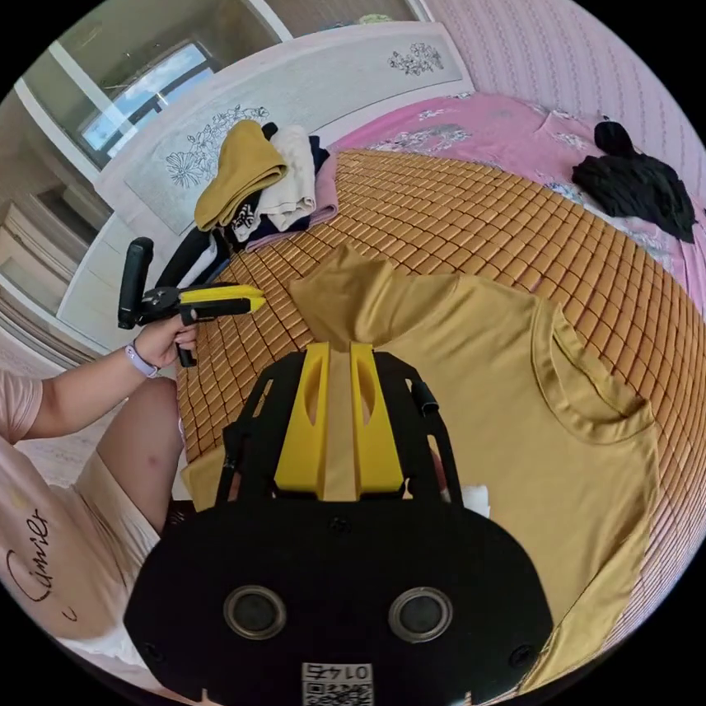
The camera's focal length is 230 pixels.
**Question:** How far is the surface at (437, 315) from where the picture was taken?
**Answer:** 26.4 cm.

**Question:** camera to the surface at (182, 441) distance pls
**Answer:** 39.8 cm.

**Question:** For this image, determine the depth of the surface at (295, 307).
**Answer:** 36.1 cm.

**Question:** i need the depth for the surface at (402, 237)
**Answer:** 34.2 cm.

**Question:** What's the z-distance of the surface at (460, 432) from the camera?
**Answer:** 20.8 cm.

